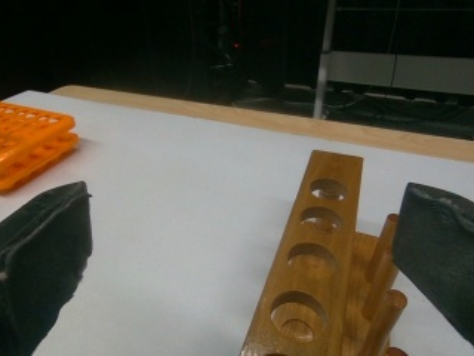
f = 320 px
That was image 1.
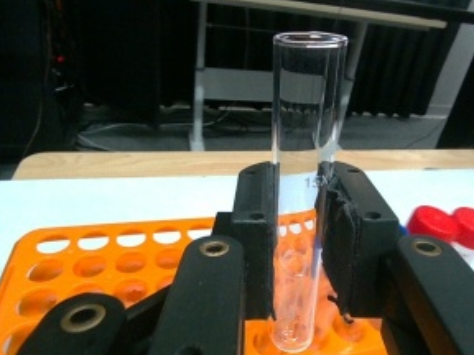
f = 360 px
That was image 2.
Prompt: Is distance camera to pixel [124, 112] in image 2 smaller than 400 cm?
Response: Yep.

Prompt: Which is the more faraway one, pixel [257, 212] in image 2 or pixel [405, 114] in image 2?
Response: pixel [405, 114] in image 2

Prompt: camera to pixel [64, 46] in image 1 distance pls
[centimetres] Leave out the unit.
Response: 142.3

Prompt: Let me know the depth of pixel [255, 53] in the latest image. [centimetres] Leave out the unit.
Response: 187.8

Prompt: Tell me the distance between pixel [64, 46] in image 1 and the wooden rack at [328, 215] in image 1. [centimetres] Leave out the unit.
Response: 162.9

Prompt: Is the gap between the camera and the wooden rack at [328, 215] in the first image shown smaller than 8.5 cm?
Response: Nope.

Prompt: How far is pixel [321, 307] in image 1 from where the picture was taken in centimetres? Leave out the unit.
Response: 13.6

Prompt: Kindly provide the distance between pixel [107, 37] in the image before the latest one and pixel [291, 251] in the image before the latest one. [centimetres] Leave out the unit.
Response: 169.9

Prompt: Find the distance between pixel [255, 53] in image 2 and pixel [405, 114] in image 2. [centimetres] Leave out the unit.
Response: 125.6

